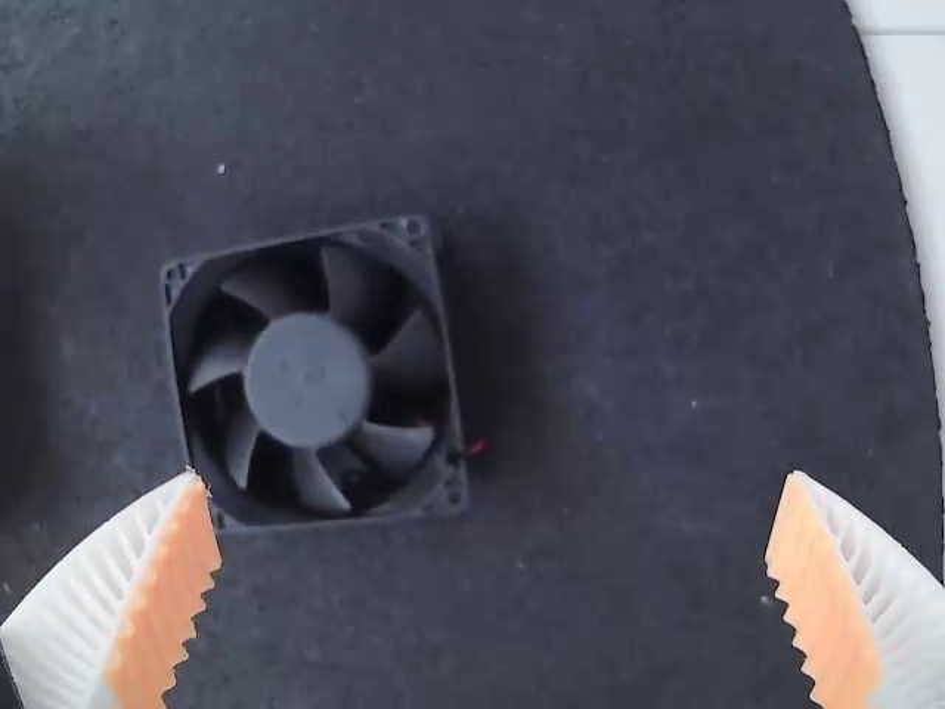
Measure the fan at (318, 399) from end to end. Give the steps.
Real span ~ 9.3 cm
Edge pixels: (287, 243), (342, 516)
Span in the image = sqrt((342 - 287)**2 + (516 - 243)**2) = 278 px
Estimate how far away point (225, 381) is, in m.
0.269
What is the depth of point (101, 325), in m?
0.287
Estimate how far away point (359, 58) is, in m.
0.275
